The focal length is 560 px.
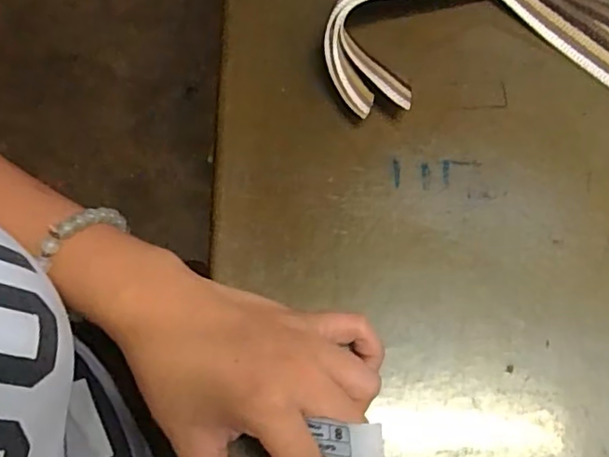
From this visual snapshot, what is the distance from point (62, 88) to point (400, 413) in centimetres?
120.2

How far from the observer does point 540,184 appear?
32.4 centimetres

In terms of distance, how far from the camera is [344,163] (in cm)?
33.0

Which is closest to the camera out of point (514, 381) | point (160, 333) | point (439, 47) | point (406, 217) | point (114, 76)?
point (160, 333)

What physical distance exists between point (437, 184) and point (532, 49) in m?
0.118

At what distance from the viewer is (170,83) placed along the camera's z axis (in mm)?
1199

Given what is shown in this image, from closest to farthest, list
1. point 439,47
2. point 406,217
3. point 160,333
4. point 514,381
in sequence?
point 160,333 < point 514,381 < point 406,217 < point 439,47

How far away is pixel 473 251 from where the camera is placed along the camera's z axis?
0.309 meters

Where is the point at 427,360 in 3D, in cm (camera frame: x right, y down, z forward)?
(6.5, 6.9, 28.9)

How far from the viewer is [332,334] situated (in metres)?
0.276

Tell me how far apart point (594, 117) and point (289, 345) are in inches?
9.37

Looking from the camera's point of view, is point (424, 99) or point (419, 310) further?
point (424, 99)

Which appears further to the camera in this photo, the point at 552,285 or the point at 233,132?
the point at 233,132

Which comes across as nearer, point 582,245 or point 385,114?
point 582,245

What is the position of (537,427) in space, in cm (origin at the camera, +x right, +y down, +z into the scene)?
(11.8, 10.1, 27.6)

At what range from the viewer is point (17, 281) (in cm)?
20.3

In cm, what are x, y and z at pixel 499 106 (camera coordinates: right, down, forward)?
(12.1, -7.6, 33.9)

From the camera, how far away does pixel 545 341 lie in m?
0.291

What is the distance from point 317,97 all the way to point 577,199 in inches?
6.58

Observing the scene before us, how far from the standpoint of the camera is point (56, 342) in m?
0.210

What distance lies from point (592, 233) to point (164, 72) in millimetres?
1058

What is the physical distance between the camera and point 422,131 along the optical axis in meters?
0.334
